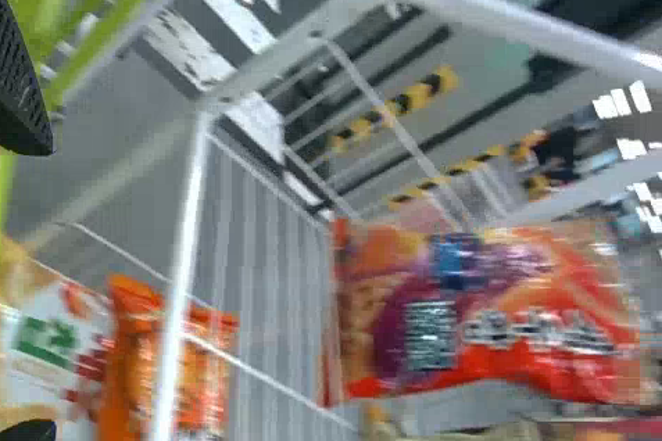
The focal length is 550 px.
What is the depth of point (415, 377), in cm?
36.0
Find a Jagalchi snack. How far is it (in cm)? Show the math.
Position in the image: (522, 305)
Endpoints: (339, 313), (636, 313)
Span in pixels = 636 - 339 = 297 px
Actual span ≈ 19.9 cm
Depth = focal length · actual span / span in pixels = 550 · 19.9 / 297 = 36.9 cm
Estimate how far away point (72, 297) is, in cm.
49.5
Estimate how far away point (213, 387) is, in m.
0.51
